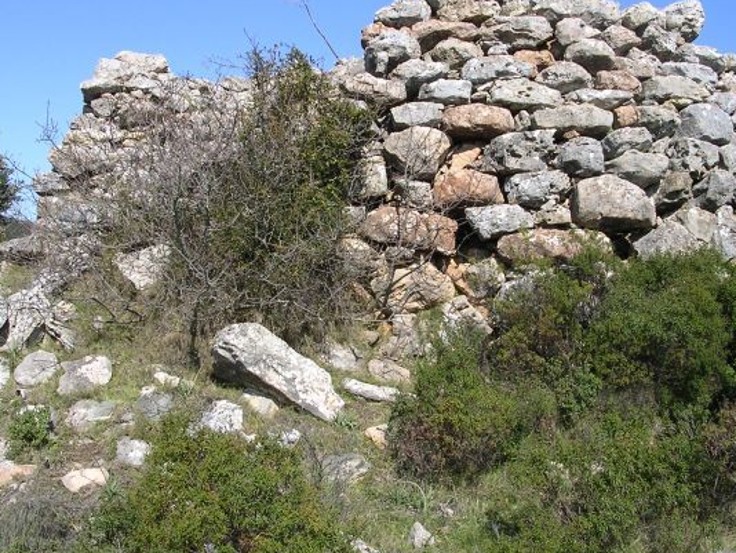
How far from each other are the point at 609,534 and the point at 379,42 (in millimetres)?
7014

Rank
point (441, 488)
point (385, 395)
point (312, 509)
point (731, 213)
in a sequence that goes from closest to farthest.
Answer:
point (312, 509) → point (441, 488) → point (385, 395) → point (731, 213)

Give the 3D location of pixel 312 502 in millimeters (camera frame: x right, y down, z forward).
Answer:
(-385, 1569, 5800)

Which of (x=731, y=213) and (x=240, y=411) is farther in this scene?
(x=731, y=213)

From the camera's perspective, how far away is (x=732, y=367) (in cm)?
764

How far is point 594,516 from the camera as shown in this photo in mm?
5932

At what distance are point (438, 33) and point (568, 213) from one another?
10.8 feet

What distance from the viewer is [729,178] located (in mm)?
9861

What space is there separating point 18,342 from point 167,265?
5.53ft

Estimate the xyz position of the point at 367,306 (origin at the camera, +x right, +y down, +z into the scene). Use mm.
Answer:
(-6, 346, 9463)

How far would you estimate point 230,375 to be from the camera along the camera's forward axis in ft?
25.9

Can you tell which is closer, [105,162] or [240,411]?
[240,411]

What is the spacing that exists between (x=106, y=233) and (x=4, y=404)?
8.86 feet

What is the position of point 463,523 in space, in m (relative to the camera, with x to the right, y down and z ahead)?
(0.75, 1.93, 6.47)

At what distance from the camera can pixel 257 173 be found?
363 inches

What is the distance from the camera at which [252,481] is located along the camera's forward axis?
18.5 ft

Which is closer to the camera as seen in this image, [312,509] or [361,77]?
[312,509]

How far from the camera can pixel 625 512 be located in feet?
19.6

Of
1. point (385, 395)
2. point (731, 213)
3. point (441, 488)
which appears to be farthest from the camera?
point (731, 213)

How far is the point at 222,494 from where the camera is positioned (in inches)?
219

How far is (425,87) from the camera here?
32.9 feet

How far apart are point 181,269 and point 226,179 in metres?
1.14

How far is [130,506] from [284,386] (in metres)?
2.25
